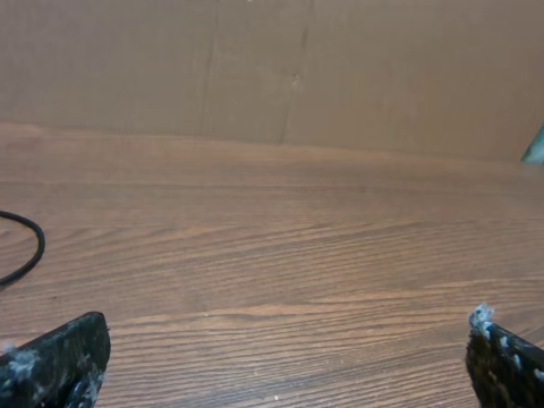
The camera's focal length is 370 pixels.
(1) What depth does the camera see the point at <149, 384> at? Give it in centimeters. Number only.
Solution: 24.8
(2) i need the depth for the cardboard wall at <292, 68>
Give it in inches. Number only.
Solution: 23.4
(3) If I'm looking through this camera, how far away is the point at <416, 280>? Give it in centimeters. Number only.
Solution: 40.1
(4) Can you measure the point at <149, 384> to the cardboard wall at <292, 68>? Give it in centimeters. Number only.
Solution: 49.9
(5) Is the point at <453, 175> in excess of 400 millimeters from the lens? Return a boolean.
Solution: True
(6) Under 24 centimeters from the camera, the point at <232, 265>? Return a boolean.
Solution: False
